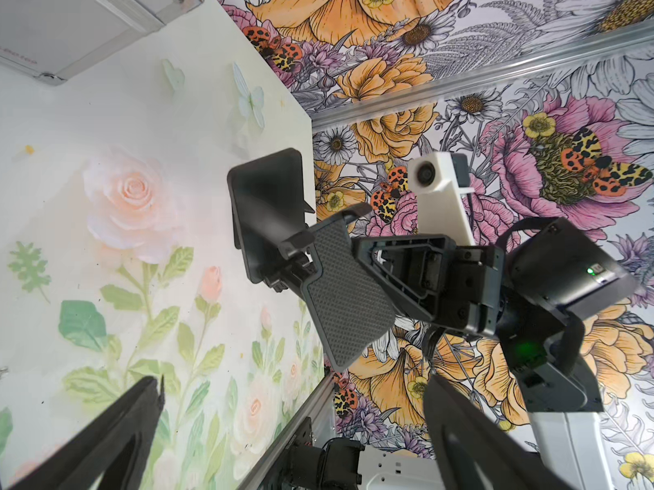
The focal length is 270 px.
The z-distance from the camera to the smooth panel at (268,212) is 25.1 cm.
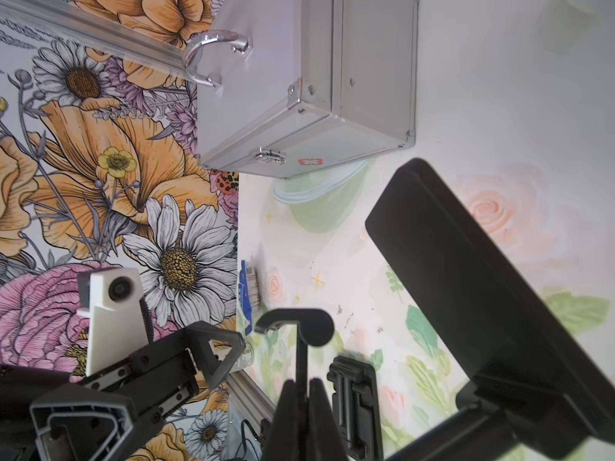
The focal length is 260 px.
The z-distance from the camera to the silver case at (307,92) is 19.9 cm.
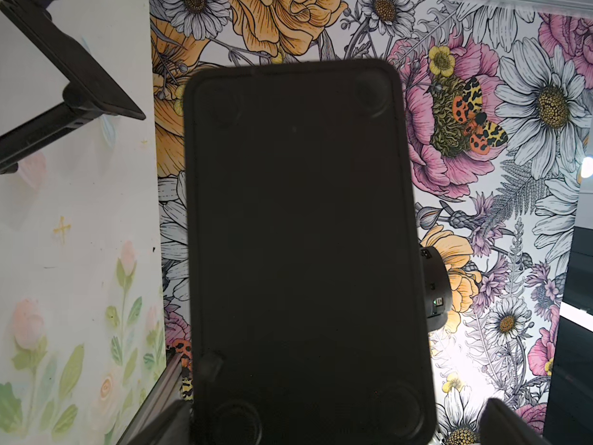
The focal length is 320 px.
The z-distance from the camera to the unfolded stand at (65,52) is 23.4 cm.
